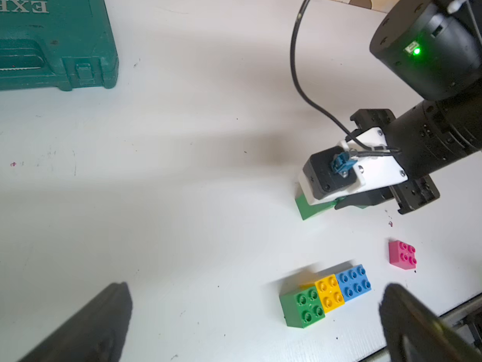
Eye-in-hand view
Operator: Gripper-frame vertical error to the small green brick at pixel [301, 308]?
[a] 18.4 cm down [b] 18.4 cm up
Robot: a
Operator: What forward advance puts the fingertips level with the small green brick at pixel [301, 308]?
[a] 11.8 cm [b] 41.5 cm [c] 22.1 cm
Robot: a
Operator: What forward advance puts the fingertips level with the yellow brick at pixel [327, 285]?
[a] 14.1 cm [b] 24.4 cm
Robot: a
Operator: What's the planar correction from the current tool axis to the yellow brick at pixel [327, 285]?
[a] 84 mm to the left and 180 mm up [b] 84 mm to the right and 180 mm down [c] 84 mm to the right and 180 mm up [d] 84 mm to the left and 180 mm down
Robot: b
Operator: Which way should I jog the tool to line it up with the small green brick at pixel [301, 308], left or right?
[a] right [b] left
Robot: a
